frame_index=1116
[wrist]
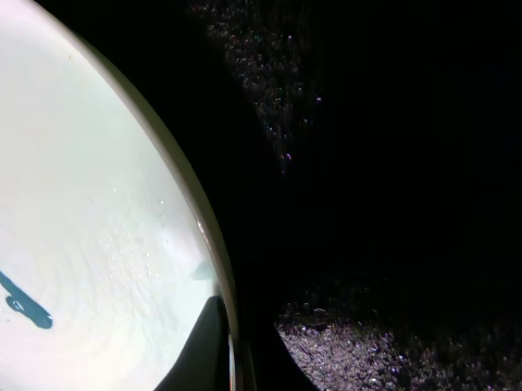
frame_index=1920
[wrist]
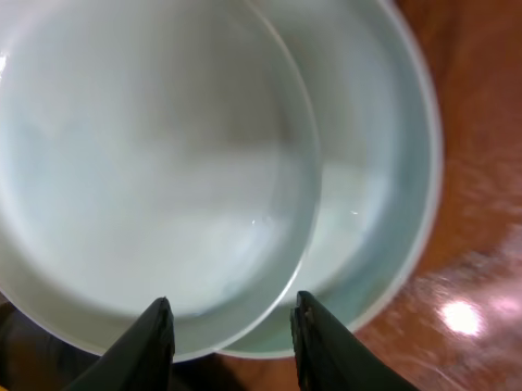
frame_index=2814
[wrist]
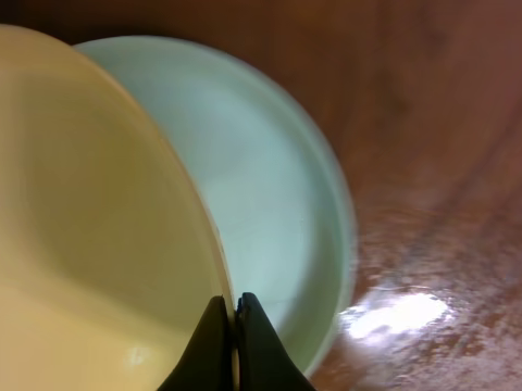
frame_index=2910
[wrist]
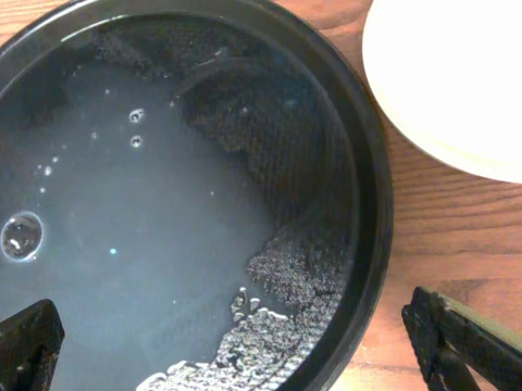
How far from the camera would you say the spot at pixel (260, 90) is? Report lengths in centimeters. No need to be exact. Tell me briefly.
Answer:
Roughly 26 cm from the viewpoint.
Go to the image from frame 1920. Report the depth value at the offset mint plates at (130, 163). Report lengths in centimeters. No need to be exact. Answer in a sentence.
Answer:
It's roughly 16 cm from the lens.
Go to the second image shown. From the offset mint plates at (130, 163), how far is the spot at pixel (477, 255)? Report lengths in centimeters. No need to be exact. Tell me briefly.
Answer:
~14 cm
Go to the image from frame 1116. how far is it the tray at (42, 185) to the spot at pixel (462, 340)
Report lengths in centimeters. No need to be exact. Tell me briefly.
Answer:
Looks like 12 cm.
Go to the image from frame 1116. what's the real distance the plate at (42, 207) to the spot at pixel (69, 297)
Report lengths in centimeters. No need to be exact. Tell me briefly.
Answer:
About 3 cm apart.
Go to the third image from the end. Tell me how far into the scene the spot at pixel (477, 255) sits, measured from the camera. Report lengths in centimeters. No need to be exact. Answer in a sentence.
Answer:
It's about 13 cm away.
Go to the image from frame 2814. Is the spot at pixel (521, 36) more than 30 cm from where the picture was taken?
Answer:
nope
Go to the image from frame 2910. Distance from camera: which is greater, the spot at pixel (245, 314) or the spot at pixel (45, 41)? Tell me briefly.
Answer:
Probably the spot at pixel (45, 41).
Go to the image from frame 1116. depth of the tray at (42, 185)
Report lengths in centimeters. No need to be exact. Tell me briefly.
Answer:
Close to 10 cm.
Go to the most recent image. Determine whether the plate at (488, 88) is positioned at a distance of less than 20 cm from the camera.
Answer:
nope
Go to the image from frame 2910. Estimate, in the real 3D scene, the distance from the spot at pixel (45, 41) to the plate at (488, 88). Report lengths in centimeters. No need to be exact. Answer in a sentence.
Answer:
They're about 35 cm apart.
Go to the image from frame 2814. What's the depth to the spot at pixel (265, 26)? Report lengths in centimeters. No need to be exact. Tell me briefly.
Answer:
Somewhere near 16 cm.
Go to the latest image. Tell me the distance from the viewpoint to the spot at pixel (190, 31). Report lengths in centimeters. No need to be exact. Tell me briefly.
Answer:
About 28 cm.
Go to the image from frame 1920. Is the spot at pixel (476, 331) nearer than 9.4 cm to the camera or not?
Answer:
nope
